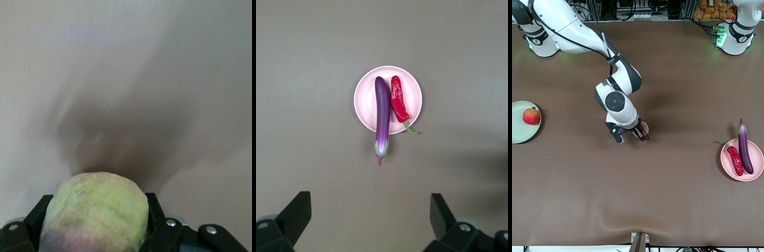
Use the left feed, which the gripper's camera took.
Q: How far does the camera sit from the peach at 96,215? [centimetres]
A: About 10.4 cm.
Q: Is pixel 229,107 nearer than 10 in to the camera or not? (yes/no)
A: Yes.
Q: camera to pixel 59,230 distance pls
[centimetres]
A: Roughly 10.0 cm from the viewpoint.
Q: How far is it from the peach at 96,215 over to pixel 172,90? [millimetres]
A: Around 104 mm.
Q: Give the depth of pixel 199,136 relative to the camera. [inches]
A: That's 6.6 in.
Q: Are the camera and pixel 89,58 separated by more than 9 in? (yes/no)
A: No.
